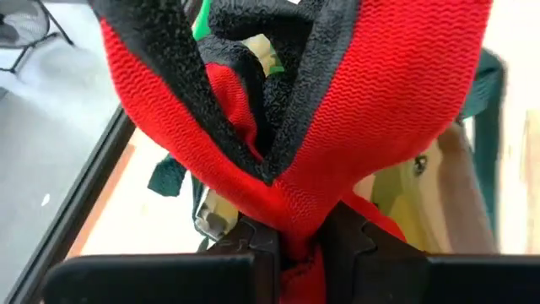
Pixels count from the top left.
From the viewpoint of this photo, the spot at [133, 147] is 12.6 inches away.
In this photo, of the spot at [24, 38] and the spot at [287, 186], the one closer to the camera is the spot at [287, 186].
The spot at [94, 197] has a depth from the camera of 11.8 inches.
The spot at [493, 201] is at a depth of 8.1 inches.
For the spot at [103, 186] versus the spot at [227, 265], closer to the camera is the spot at [227, 265].
